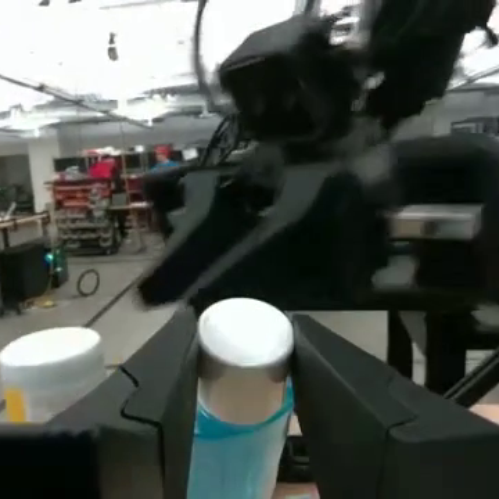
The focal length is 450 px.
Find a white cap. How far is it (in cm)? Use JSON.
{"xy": [243, 340], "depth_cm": 9.8}
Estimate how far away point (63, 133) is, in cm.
580.9
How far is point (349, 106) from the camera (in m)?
0.202
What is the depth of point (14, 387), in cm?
44.3
